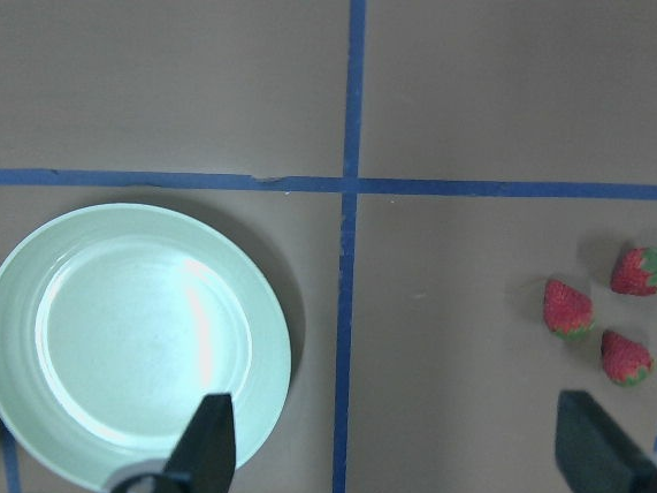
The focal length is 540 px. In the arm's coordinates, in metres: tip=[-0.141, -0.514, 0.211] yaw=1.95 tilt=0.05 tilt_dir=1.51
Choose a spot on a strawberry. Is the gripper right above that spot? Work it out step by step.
Strawberry: pixel (643, 271)
Where the gripper would land: (366, 264)
Gap right in the image ≈ 0.173 m
Gap up in the image ≈ -0.002 m
Image right, in the arm's axes = (cos(yaw), sin(yaw)) = (cos(1.95), sin(1.95)) = (-0.370, 0.929)
Image up, in the arm's axes = (-sin(yaw), cos(yaw)) = (-0.929, -0.370)
Move = gap right · image right + gap up · image up = 0.173 · (-0.370, 0.929) + (-0.002) · (-0.929, -0.370) = (-0.062, 0.161) m
Goal = tip + move = (-0.141, -0.514) + (-0.062, 0.161) = (-0.203, -0.353) m
Length of the move = √((-0.062)² + 0.161²) = 0.173 m
Lined up (within 0.02 m)? 0.173 ≥ 0.02, so no
